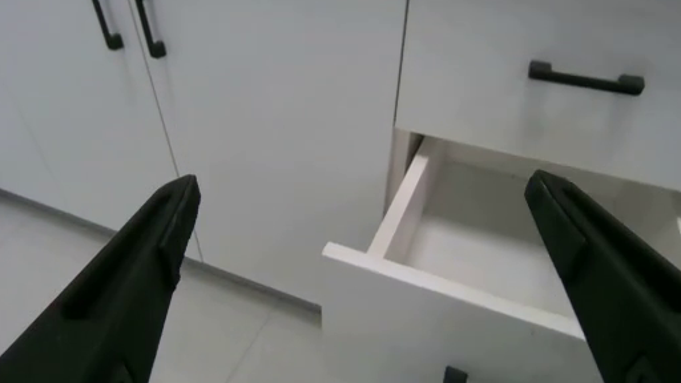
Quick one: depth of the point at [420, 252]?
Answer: 63.7 cm.
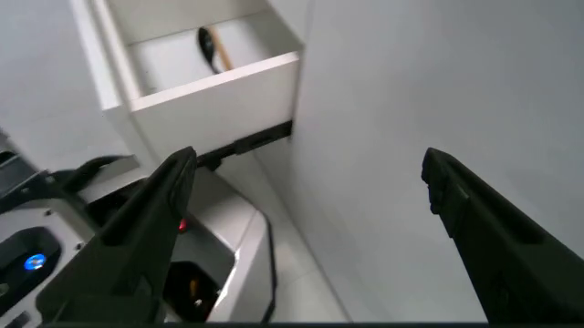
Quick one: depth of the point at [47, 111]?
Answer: 97.9 cm.
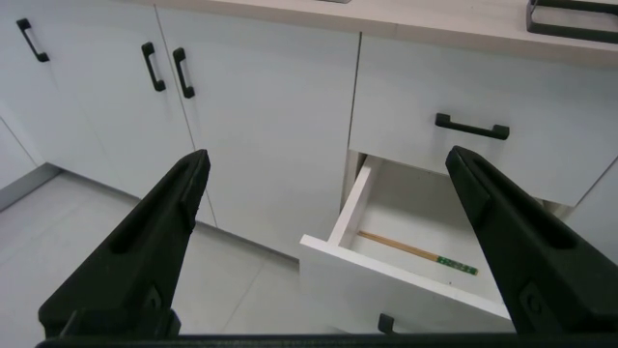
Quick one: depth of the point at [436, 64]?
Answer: 45.8 cm.
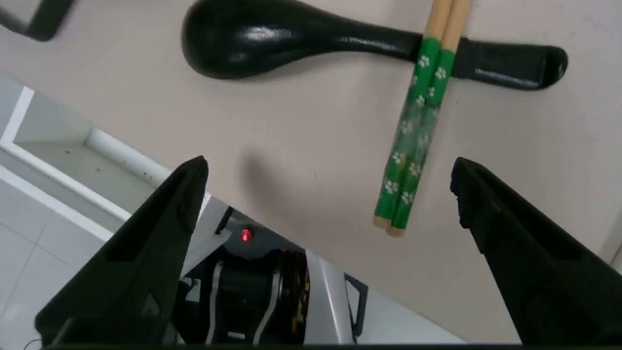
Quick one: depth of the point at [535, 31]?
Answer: 16.1 cm.
